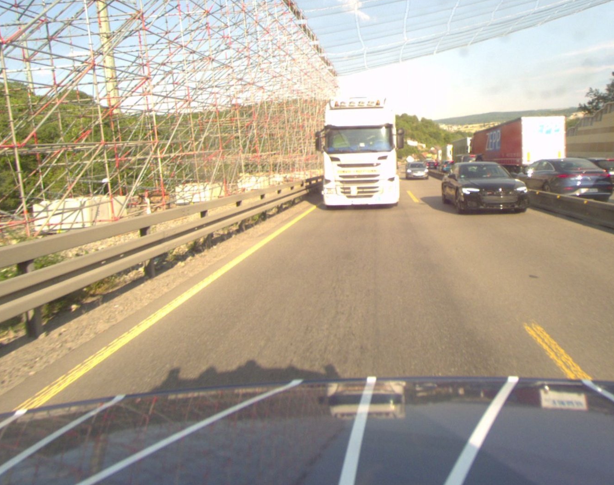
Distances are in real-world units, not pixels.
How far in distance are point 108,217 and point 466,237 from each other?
33.5ft

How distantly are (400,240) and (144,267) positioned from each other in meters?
4.88

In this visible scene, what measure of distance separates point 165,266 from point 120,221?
723 centimetres

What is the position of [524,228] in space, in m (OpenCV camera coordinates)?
(4.95, -0.26, 8.97)

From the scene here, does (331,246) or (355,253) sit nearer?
(355,253)

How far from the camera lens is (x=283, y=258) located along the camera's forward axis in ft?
25.6

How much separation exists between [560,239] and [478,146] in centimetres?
2968

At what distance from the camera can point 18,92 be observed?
46.5 feet

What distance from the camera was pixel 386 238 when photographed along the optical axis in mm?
8898

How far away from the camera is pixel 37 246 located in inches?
397

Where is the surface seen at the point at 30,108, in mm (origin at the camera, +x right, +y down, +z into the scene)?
(-8554, -4304, 14197)

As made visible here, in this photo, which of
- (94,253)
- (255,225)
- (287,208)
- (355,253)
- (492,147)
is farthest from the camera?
(492,147)

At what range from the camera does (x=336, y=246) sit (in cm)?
850

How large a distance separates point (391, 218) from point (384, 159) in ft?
9.47

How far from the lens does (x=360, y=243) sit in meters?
8.64

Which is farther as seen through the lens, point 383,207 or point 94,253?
point 383,207

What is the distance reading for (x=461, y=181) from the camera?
12321mm

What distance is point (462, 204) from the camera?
11.7m

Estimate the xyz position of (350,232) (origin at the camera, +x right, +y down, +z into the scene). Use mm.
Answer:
(1085, -230, 9988)

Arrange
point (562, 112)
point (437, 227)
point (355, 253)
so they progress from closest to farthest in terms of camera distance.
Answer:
point (355, 253) < point (437, 227) < point (562, 112)

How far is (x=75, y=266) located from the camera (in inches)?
227

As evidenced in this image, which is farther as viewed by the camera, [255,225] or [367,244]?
[255,225]

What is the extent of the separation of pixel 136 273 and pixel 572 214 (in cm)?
953
